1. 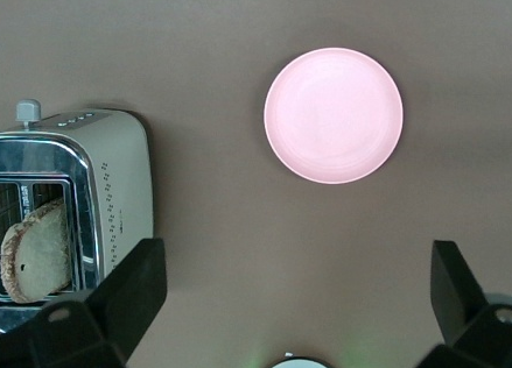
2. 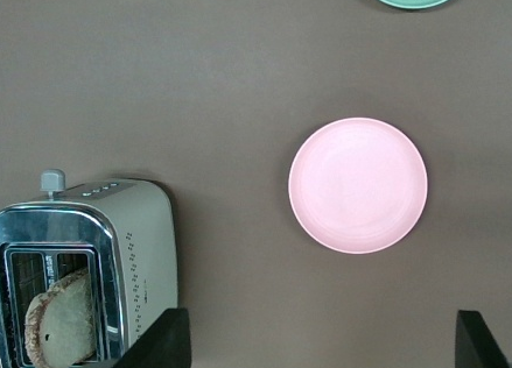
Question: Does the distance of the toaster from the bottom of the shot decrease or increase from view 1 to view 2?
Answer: decrease

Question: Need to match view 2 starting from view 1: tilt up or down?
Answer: up

